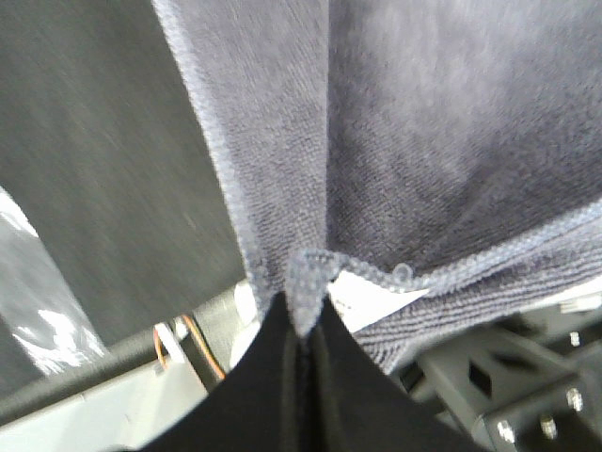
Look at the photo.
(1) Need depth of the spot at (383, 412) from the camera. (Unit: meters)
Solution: approx. 0.068 meters
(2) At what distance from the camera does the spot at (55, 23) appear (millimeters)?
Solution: approx. 257 millimeters
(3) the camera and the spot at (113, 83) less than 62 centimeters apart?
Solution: yes
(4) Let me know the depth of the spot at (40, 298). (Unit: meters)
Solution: approx. 0.298 meters
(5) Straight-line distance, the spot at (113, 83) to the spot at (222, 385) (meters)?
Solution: approx. 0.235 meters
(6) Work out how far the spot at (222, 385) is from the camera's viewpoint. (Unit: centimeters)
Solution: approx. 7.7 centimeters
